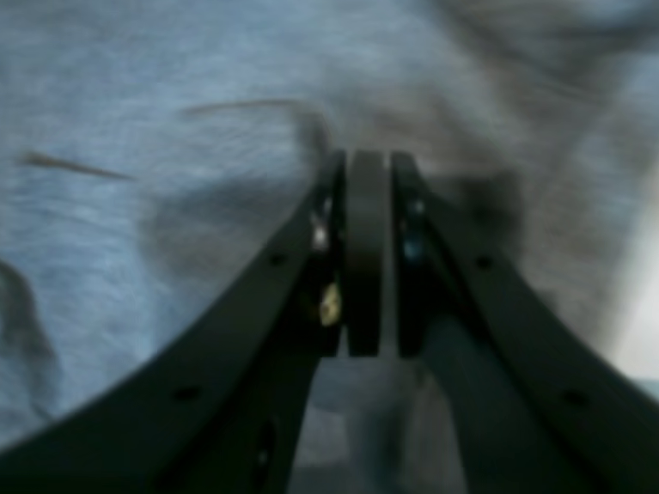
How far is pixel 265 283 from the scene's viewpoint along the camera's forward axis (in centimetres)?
7.9

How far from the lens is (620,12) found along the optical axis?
12.3cm

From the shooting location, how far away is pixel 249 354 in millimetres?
65

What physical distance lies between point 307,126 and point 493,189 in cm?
6.3

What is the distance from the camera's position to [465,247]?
0.08 metres

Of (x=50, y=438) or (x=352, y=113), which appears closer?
(x=50, y=438)

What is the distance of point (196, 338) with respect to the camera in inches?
2.69

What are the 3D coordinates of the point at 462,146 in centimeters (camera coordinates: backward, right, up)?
(-14.3, 4.2, 3.2)

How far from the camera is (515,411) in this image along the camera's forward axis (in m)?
0.06

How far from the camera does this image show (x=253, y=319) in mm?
71

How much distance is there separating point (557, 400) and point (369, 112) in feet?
0.37

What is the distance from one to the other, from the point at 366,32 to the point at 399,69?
16 millimetres

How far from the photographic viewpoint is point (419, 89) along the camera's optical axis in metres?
0.14

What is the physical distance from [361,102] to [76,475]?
12.6 centimetres

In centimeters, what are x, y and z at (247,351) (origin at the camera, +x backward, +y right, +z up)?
(-6.5, -1.1, -1.4)

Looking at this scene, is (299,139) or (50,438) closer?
(50,438)

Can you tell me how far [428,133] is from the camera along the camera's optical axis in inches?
5.71

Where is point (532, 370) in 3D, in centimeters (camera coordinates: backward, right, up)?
(-5.8, 2.6, -1.6)

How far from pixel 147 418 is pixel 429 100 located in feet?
0.40
